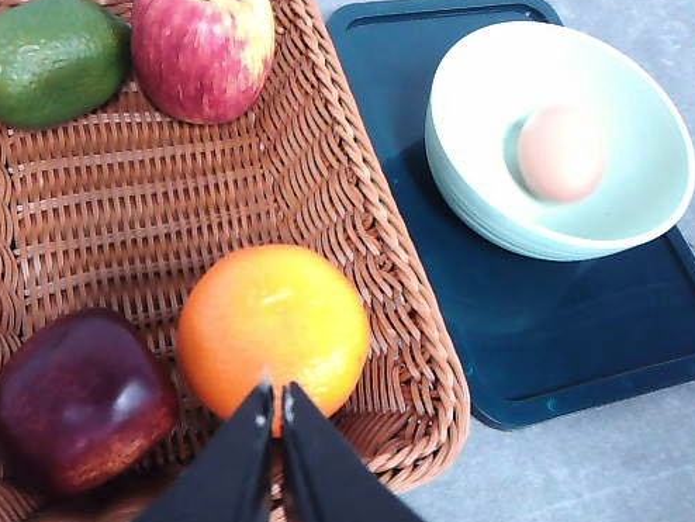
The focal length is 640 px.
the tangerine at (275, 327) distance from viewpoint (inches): 9
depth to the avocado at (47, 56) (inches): 11
